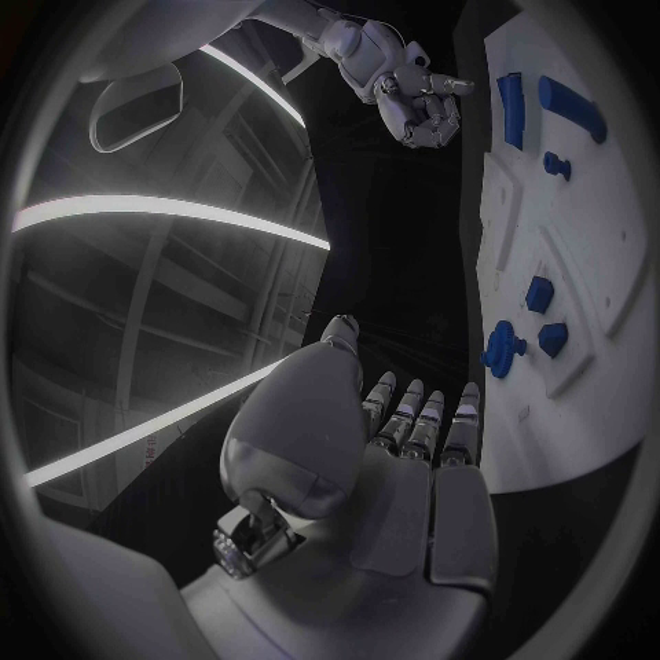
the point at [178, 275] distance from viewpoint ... 1.557 meters
